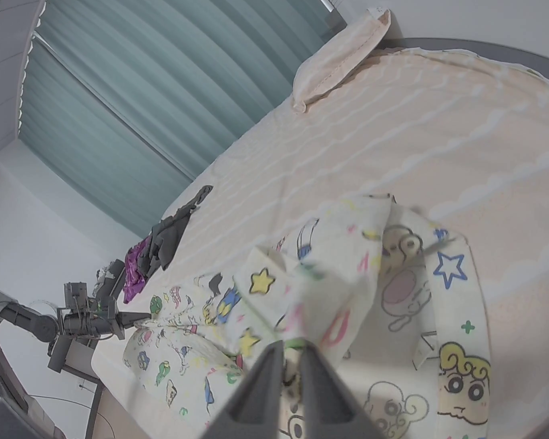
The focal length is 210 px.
the surface at 397,352 depth:
105 millimetres.
depth offset the surface at 101,147 relative to the surface at 166,273:
1194 millimetres.
closer to viewer the surface at 459,271 vs the surface at 212,230:
The surface at 459,271.
closer: the surface at 233,94 or the surface at 140,350:
The surface at 140,350.
